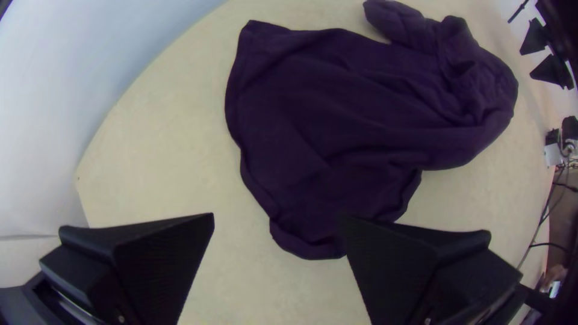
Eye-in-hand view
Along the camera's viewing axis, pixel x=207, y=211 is 9.8 in out.
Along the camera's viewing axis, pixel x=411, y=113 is 6.6 in out.
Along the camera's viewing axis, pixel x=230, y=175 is 9.8 in out.
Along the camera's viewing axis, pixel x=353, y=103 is 7.4 in out.
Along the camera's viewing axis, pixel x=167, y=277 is 2.4 in out.
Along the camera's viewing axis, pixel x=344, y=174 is 7.3 in out.
